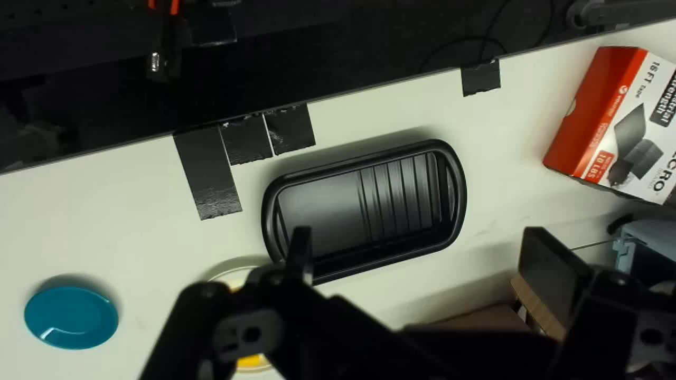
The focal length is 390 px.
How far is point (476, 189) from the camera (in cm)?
52.3
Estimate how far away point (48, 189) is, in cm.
41.4
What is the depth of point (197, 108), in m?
1.032
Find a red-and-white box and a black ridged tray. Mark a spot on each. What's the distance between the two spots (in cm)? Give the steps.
Red-and-white box: pixel (607, 126), depth ~ 45.9 cm
Black ridged tray: pixel (364, 206), depth ~ 49.1 cm
Offset across the image ~ 30.1 cm
Depth offset = 49.1 - 45.9 = 3.2 cm
Total distance = sqrt(offset across the image**2 + depth offset**2) = sqrt(30.1**2 + 3.2**2) = 30.3 cm
